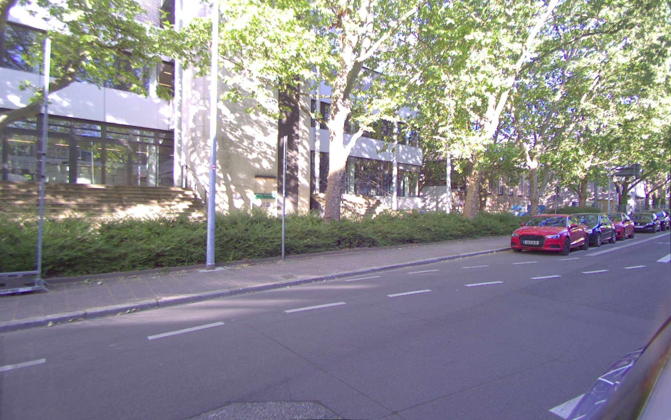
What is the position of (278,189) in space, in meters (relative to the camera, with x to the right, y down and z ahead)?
(-2.83, -0.83, 18.67)

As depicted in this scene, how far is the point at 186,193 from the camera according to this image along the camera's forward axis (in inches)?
628

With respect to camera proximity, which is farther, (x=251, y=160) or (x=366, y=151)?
(x=366, y=151)

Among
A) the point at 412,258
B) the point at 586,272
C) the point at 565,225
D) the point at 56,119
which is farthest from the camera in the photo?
the point at 56,119

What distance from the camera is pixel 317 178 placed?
21.5 m

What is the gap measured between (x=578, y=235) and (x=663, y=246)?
17.0 ft

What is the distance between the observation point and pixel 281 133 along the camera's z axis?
18701 mm

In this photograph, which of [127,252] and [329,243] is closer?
[127,252]

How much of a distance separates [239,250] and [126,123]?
1362cm

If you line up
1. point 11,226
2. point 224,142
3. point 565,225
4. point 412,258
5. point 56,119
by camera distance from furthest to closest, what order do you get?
point 56,119, point 224,142, point 565,225, point 412,258, point 11,226

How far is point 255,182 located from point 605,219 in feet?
54.2

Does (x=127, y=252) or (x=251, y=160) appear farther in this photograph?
(x=251, y=160)

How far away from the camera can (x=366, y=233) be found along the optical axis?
1165 cm

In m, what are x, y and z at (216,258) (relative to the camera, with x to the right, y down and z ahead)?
(-2.77, 1.22, 8.36)

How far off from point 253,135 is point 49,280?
1239cm

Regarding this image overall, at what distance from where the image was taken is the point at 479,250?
12.5m

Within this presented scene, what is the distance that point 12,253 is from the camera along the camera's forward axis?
20.2ft

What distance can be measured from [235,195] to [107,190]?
529 cm

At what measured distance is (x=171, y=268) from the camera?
24.9 feet

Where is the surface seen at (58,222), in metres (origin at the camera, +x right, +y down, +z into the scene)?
(-6.27, 0.37, 7.99)

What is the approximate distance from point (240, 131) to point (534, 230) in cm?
1341

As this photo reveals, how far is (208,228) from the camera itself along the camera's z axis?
314 inches

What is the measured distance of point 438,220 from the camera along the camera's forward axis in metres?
14.9
